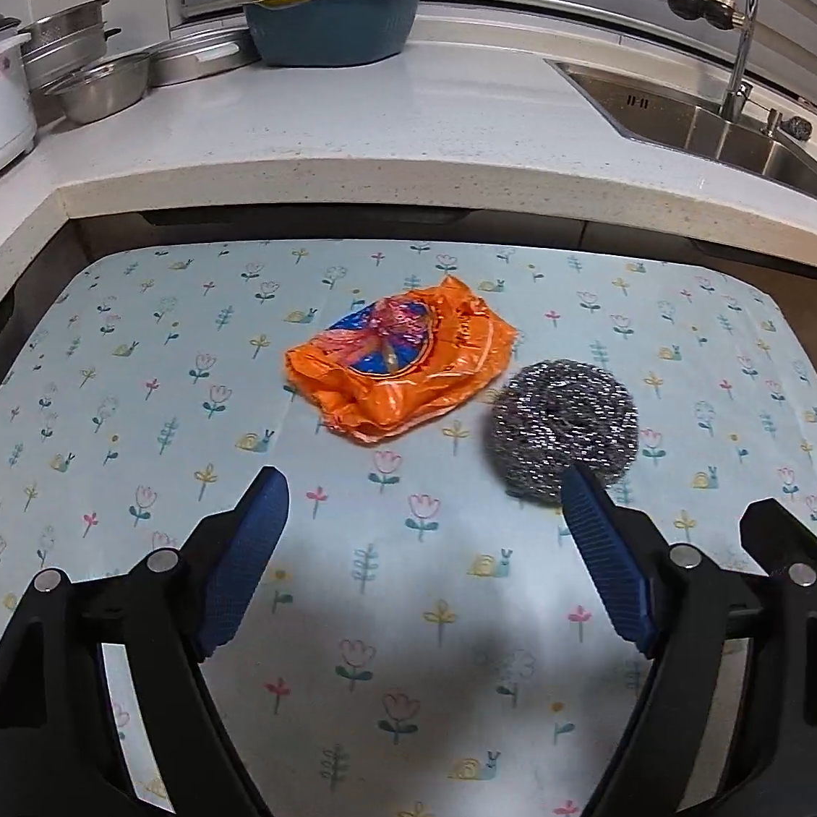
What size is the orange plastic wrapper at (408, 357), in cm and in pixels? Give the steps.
Real span ~ 11.0 cm
Endpoints: (316, 404), (495, 314)
Apparent span = sqrt((495 - 316)**2 + (404 - 314)**2) = 200 px
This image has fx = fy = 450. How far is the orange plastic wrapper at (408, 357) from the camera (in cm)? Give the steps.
Depth = focal length * real span / apparent span = 450 * 11.0 / 200 = 24.8 cm
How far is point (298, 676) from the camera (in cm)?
14.5
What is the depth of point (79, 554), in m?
0.167
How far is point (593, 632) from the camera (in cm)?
16.0
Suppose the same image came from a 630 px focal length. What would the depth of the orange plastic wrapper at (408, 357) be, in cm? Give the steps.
Depth = focal length * real span / apparent span = 630 * 11.0 / 200 = 34.6 cm
